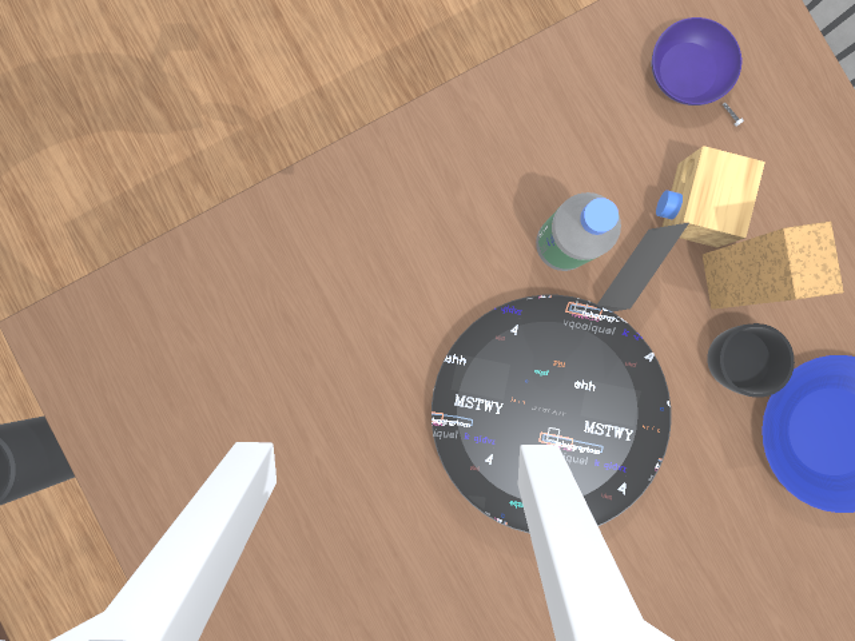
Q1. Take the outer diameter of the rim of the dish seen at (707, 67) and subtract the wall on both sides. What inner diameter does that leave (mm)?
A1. Around 94 millimetres.

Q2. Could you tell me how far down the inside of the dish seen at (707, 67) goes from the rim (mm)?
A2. Around 20 millimetres.

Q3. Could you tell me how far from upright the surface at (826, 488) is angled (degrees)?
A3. Around 69 degrees.

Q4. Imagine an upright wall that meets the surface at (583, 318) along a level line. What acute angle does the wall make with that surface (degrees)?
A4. Around 58 degrees.

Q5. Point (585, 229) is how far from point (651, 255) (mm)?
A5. Around 123 millimetres.

